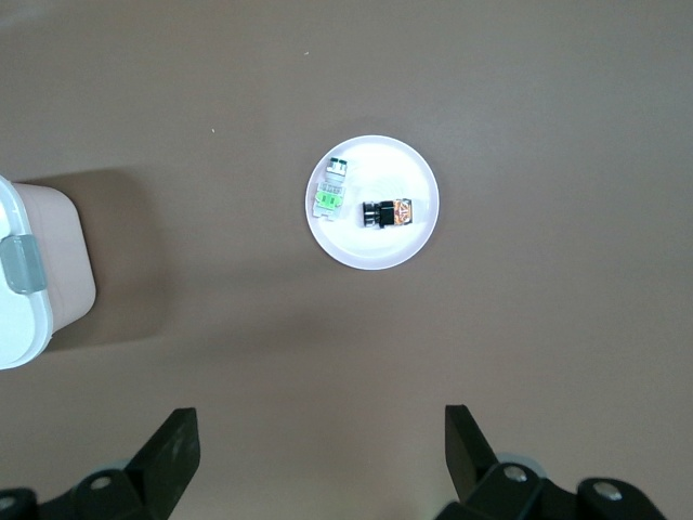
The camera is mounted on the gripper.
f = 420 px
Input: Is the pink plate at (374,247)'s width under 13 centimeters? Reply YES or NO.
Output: NO
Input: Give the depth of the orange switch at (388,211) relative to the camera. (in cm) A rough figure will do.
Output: Around 57 centimeters
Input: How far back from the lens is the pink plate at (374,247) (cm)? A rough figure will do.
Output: Around 60 centimeters
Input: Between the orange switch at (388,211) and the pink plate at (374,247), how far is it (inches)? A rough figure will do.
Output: Around 2 inches
